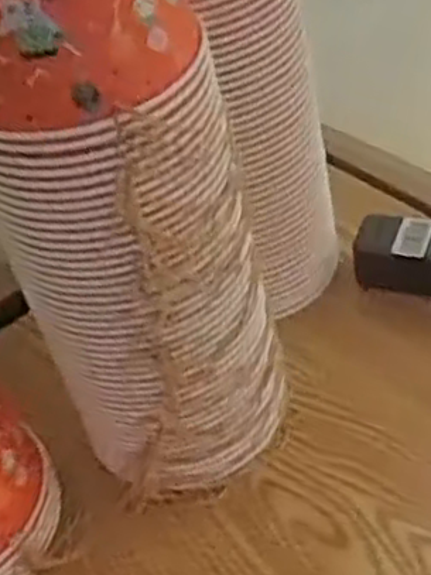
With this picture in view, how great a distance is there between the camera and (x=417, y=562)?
26.15 inches

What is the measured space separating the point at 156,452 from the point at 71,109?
0.301 meters

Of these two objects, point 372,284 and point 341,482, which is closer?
point 341,482

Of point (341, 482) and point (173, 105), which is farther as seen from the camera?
point (341, 482)

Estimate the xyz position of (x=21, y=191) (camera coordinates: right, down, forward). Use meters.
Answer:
(-0.115, -0.058, 0.577)

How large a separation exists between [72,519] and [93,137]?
0.335 meters

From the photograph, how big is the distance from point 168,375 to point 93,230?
12.5 cm

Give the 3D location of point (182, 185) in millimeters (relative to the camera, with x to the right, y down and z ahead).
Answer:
(-19, -61, 564)

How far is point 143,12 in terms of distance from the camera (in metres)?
0.506

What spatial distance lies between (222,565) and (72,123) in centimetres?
34.5

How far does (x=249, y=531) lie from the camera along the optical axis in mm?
708

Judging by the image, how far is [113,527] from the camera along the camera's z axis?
73.0 centimetres

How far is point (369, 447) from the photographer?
0.745 m

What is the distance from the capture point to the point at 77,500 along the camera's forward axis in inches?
29.48

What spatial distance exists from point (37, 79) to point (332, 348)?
0.407 m

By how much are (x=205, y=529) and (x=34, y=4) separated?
409mm

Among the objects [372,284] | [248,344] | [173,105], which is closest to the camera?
[173,105]

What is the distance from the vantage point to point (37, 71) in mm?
503

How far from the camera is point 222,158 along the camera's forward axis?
60.0cm

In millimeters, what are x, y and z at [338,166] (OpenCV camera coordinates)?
(132, -130, 993)

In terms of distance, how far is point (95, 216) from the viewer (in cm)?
56.9

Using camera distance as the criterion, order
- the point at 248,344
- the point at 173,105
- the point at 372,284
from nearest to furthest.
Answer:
the point at 173,105 < the point at 248,344 < the point at 372,284

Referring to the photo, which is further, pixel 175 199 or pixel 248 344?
pixel 248 344
